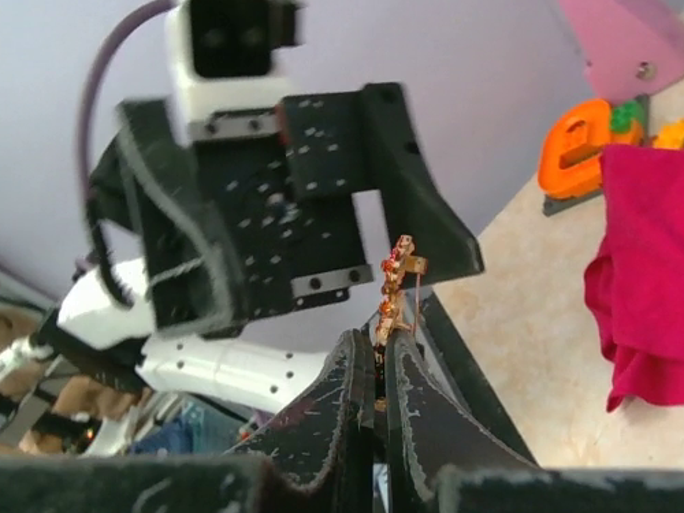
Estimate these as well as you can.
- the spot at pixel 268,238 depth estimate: 27 cm
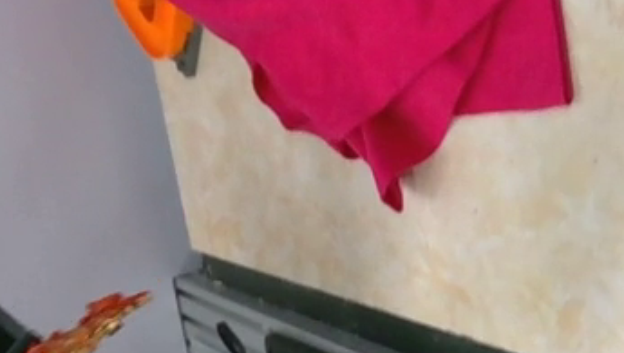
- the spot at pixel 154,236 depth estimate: 83 cm
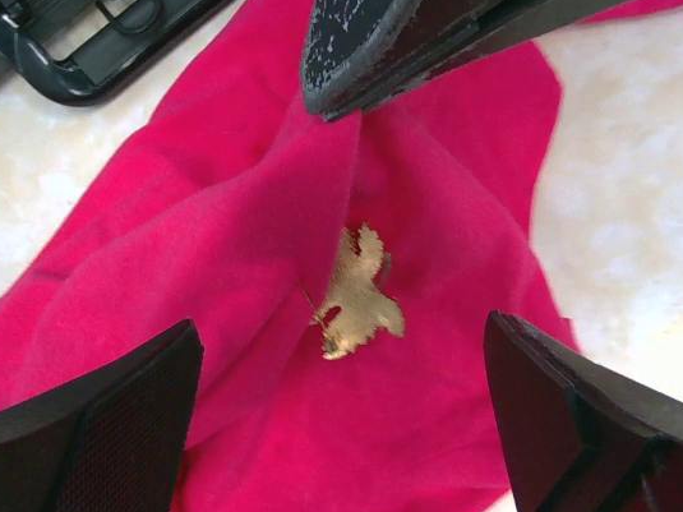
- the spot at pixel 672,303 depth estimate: 23 cm
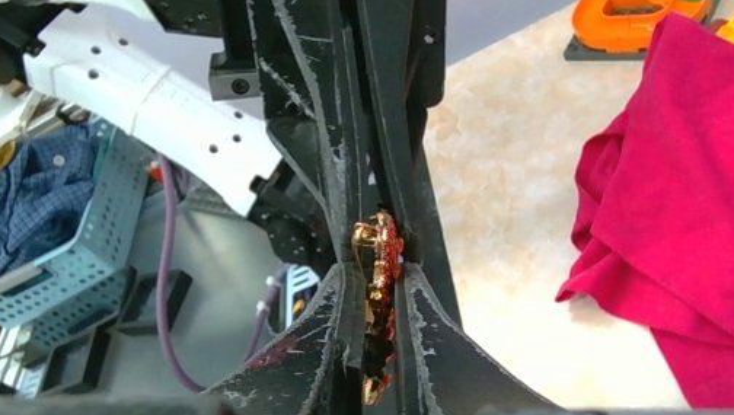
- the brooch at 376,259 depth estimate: 14 cm
